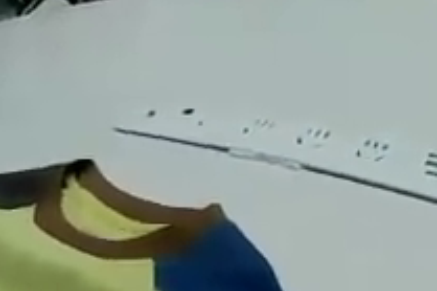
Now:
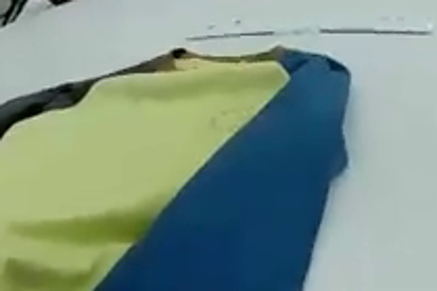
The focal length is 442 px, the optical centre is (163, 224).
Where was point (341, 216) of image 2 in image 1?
out of view
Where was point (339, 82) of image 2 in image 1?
out of view
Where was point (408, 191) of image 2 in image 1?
out of view
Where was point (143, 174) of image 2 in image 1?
out of view
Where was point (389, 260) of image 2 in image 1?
out of view
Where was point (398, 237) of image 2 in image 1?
out of view
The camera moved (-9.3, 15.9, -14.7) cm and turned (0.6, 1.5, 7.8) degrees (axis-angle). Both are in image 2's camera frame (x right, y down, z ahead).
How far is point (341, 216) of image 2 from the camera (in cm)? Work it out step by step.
Match in image 1: out of view, so can't triangulate
Estimated depth ≈ 21.4 cm
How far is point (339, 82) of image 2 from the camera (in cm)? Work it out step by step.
Match in image 1: out of view, so can't triangulate
Estimated depth ≈ 28.2 cm
